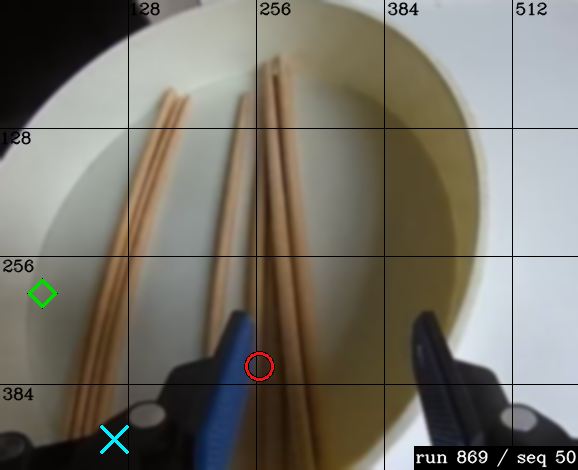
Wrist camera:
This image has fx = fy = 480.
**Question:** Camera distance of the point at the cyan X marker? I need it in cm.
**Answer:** 7.3 centimeters

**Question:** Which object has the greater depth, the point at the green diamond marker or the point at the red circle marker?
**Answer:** The point at the green diamond marker

